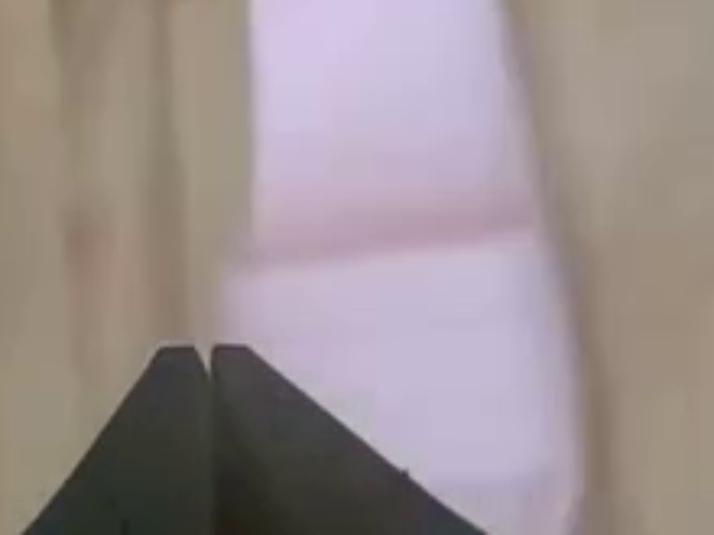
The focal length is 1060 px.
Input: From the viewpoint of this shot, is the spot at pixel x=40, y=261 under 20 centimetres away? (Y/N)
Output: N
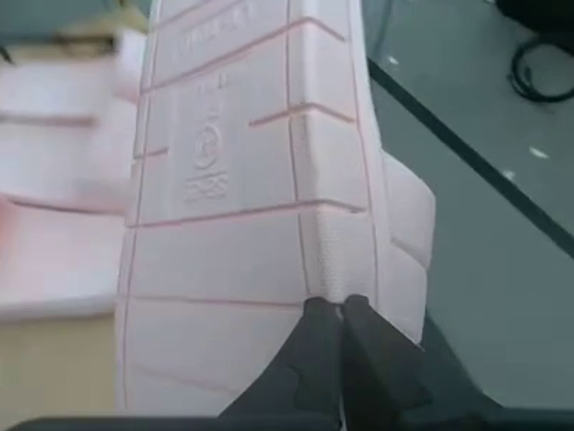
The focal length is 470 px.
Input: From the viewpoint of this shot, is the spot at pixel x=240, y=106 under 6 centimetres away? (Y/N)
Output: N
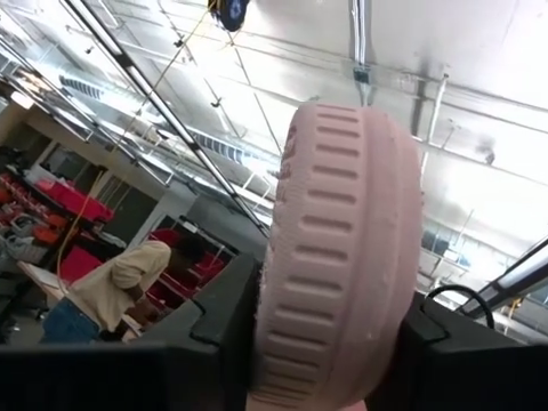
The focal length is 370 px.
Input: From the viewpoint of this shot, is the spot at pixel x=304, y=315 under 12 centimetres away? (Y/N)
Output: Y
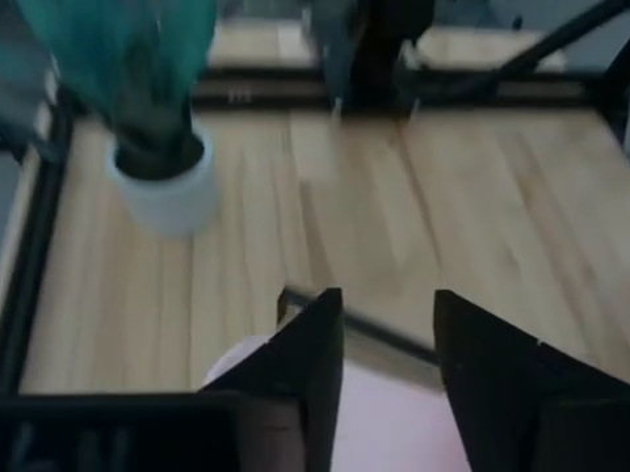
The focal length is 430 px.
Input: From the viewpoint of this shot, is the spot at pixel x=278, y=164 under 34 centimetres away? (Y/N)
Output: N
